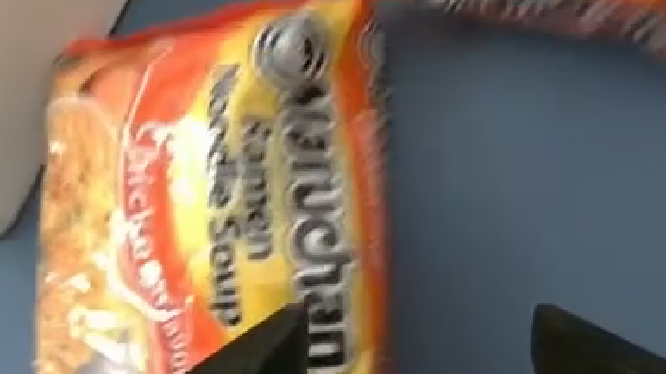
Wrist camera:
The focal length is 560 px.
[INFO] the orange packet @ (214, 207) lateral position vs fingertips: 50 mm left
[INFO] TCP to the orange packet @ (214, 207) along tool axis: 40 mm
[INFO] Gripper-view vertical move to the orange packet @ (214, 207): Up
